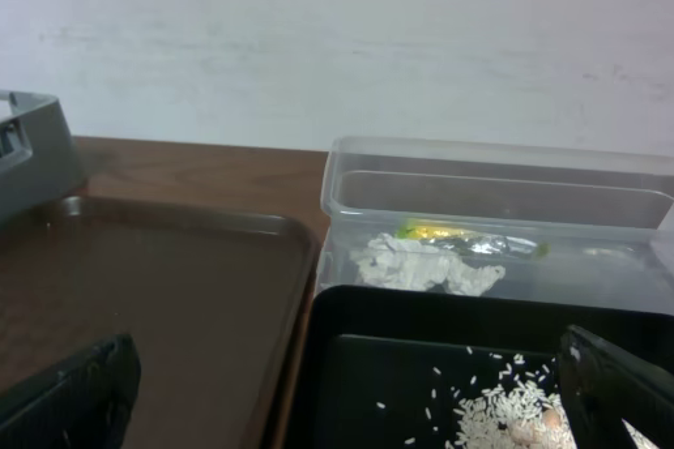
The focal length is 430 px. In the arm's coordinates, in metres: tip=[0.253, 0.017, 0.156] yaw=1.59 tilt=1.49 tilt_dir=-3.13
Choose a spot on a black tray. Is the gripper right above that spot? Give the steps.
Black tray: pixel (384, 333)
Going straight down, the gripper lands: below the image
Gap right in the image ≈ 0.036 m
Gap up in the image ≈ 0.167 m
Image right, in the arm's axes = (cos(yaw), sin(yaw)) = (cos(1.59), sin(1.59)) = (-0.019, 1.000)
Image up, in the arm's axes = (-sin(yaw), cos(yaw)) = (-1.000, -0.019)
Move = gap right × image right + gap up × image up = 0.036 × (-0.019, 1.000) + 0.167 × (-1.000, -0.019) = (-0.168, 0.033) m
New position = tip + move = (0.253, 0.017) + (-0.168, 0.033) = (0.085, 0.050) m
Distance to move = √((-0.168)² + 0.033²) = 0.171 m
Lined up (within 0.02 m)? 0.171 ≥ 0.02, so no
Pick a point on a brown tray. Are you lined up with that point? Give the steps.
Brown tray: pixel (187, 277)
Going straight down, the gripper lands: below the image
Gap right in the image ≈ -0.130 m
Gap up in the image ≈ 0.227 m
Image right, in the arm's axes = (cos(yaw), sin(yaw)) = (cos(1.59), sin(1.59)) = (-0.019, 1.000)
Image up, in the arm's axes = (-sin(yaw), cos(yaw)) = (-1.000, -0.019)
Move = gap right × image right + gap up × image up = -0.130 × (-0.019, 1.000) + 0.227 × (-1.000, -0.019) = (-0.225, -0.134) m
New position = tip + move = (0.253, 0.017) + (-0.225, -0.134) = (0.028, -0.117) m
Distance to move = √((-0.225)² + (-0.134)²) = 0.262 m
Lined up (within 0.02 m)? 0.262 ≥ 0.02, so no
